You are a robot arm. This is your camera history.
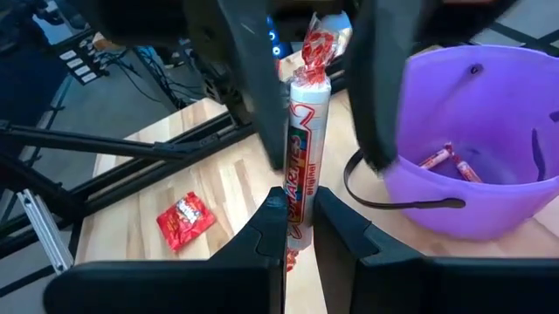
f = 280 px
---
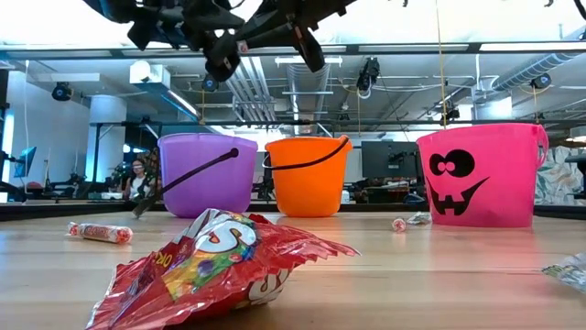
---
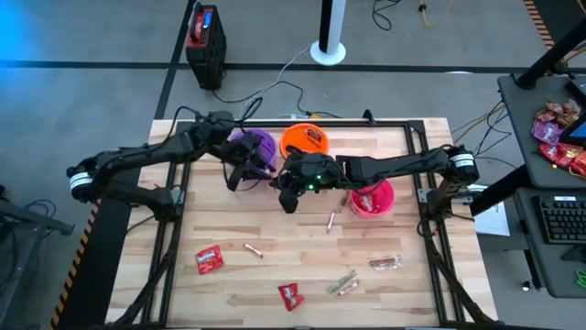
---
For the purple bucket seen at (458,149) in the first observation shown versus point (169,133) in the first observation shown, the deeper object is point (169,133) in the first observation shown.
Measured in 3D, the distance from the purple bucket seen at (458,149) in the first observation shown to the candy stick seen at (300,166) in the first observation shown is 34.4 centimeters.
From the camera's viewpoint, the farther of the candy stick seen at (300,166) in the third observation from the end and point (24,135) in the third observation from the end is point (24,135) in the third observation from the end.
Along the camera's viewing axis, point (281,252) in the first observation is 6.1 centimeters out.
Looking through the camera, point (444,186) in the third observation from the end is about 21.1 centimeters away.
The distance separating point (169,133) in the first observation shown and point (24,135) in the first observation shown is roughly 24.4 centimeters.
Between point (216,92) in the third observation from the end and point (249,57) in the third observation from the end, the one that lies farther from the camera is point (216,92) in the third observation from the end.
